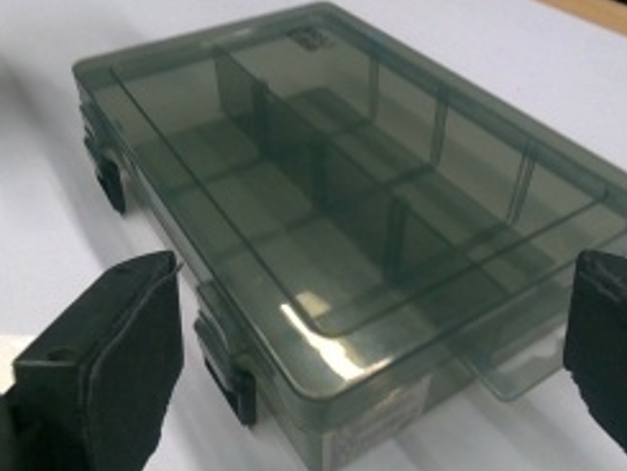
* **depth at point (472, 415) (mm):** 169
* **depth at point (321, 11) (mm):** 287
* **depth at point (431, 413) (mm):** 170
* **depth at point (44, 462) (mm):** 63
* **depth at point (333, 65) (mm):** 302
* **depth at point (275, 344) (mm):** 132
